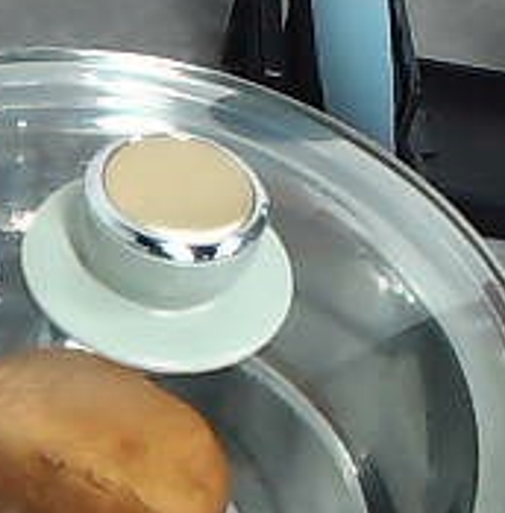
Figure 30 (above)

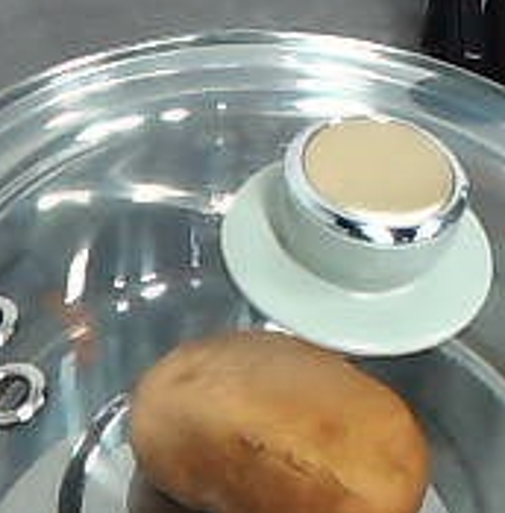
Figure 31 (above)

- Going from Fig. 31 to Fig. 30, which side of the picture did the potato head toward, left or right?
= left
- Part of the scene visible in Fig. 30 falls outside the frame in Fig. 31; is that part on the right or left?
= right
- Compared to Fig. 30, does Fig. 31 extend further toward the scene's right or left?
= left
